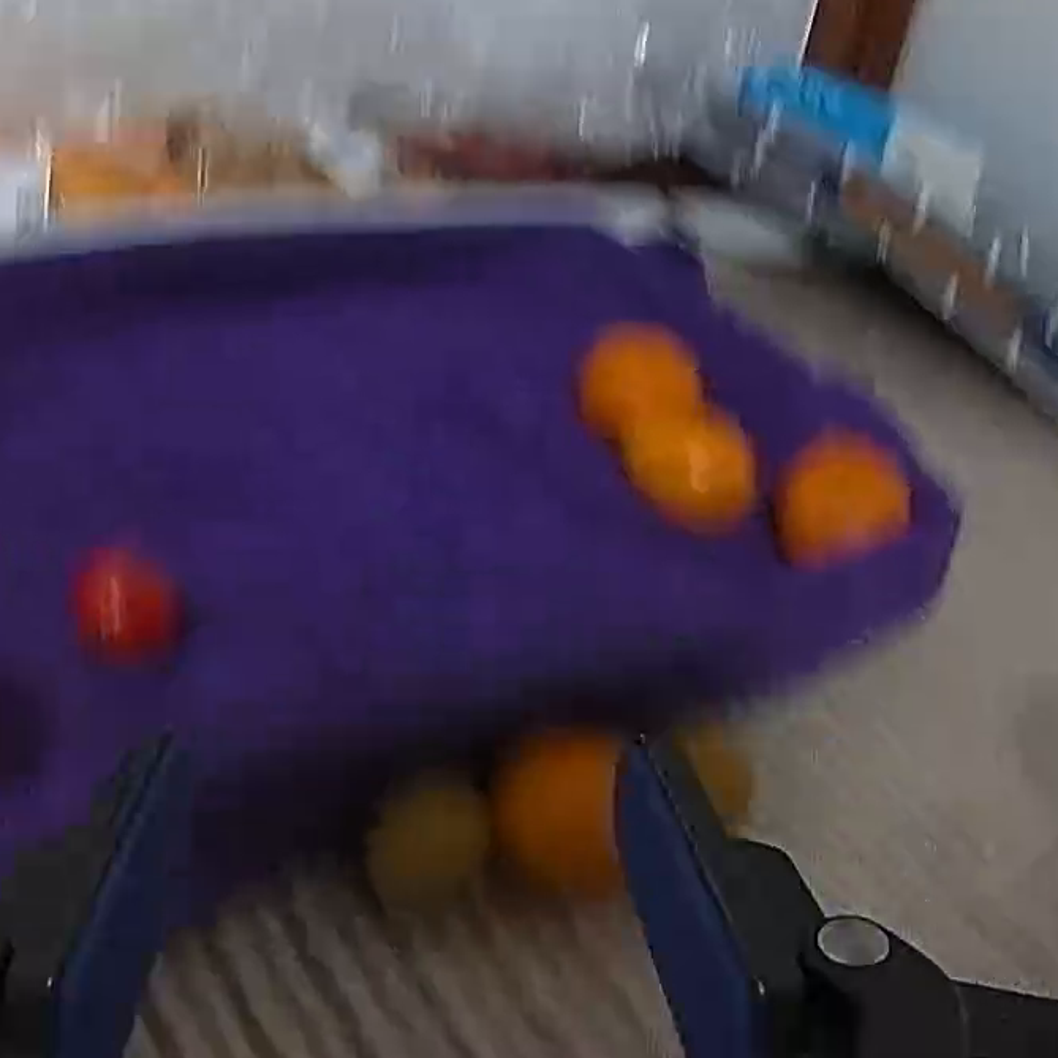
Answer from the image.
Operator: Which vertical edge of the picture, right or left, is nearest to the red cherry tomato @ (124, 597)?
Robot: left
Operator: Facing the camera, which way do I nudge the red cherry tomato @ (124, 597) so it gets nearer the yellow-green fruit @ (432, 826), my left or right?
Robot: left
